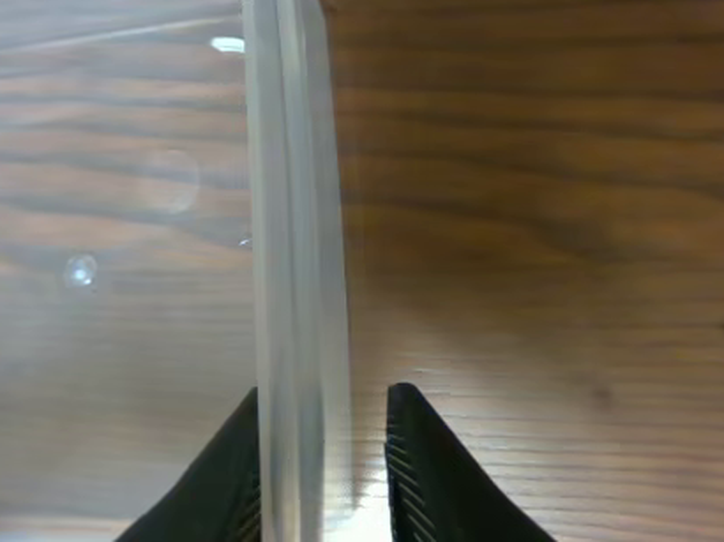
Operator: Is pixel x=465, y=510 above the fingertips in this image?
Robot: no
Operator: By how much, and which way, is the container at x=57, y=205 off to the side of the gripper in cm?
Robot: 9.4 to the left
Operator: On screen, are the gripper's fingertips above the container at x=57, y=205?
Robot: no
